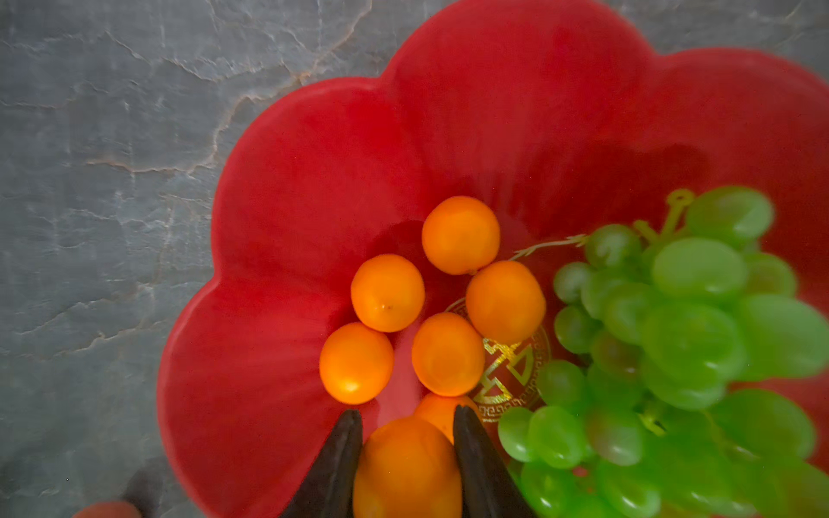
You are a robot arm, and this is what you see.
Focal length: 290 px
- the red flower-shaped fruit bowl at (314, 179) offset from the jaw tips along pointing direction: 5.7 centimeters.
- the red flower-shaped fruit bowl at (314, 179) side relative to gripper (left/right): Left.
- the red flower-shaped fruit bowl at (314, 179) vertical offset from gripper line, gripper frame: Up by 6.1 centimeters.
